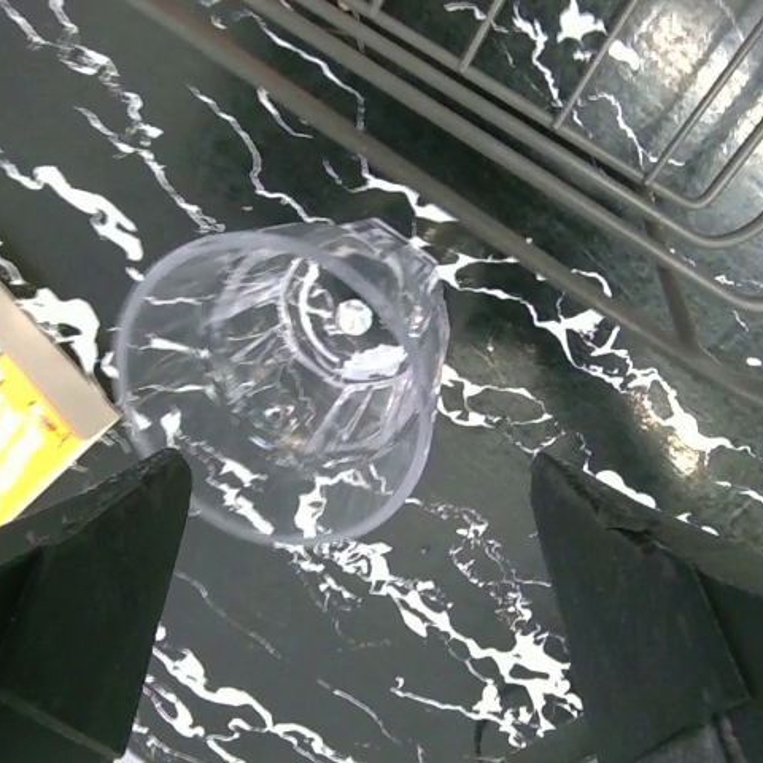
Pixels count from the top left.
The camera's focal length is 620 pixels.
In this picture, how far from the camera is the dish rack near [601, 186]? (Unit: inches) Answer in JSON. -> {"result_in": 7.7}
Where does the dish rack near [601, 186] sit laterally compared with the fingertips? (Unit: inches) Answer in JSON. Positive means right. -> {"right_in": 2.9}
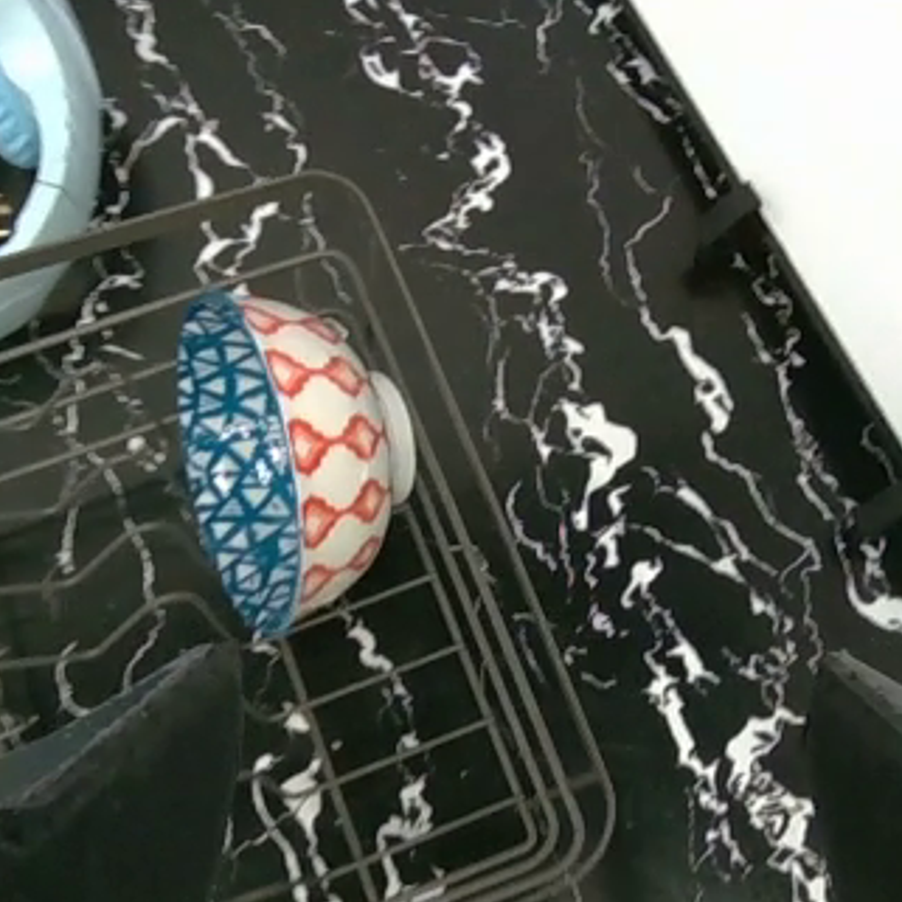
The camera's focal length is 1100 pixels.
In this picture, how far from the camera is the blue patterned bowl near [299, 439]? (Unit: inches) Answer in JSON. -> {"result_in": 12.9}
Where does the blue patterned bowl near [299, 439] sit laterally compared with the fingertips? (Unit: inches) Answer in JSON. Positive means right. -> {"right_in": -2.5}
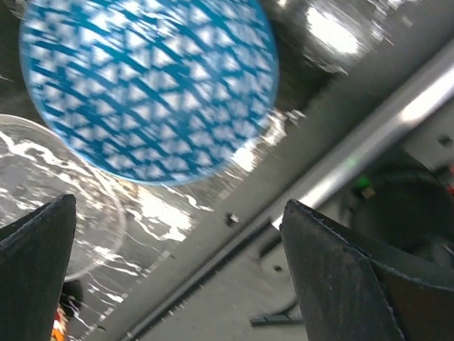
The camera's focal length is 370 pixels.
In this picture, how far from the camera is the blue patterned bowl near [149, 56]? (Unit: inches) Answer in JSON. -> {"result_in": 8.5}
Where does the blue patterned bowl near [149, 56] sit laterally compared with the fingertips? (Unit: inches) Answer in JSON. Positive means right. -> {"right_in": -0.6}
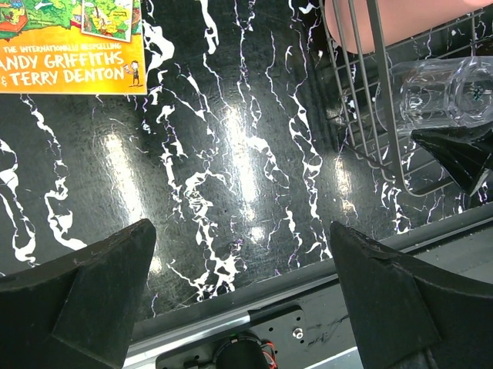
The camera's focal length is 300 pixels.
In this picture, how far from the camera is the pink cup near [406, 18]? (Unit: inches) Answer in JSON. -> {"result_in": 9.3}
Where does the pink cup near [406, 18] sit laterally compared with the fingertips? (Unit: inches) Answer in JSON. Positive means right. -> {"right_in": 5.0}
